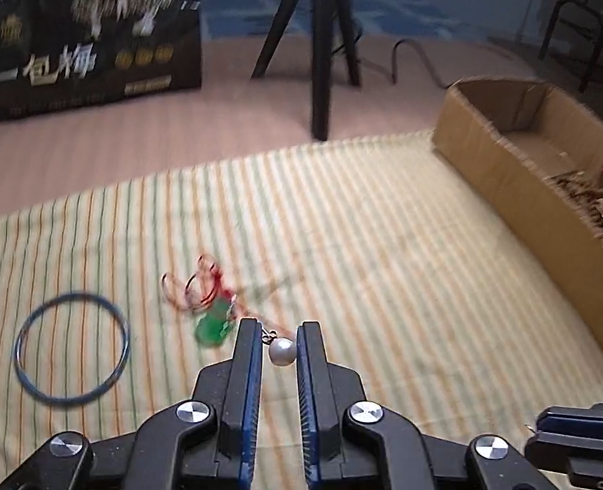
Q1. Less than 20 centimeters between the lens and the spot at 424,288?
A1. No.

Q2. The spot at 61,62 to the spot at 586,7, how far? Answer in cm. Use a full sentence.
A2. A straight line from the spot at 61,62 to the spot at 586,7 would be 197.0 centimeters long.

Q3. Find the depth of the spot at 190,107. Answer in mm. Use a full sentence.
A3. The distance between the lens and the spot at 190,107 is 364 millimeters.

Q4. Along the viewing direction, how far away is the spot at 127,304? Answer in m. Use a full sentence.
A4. From the lens, the spot at 127,304 is about 0.215 meters away.

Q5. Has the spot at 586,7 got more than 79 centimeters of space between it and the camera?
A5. Yes.

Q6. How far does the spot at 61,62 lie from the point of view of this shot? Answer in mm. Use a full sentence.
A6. Looking through the camera, the spot at 61,62 is about 311 millimeters away.

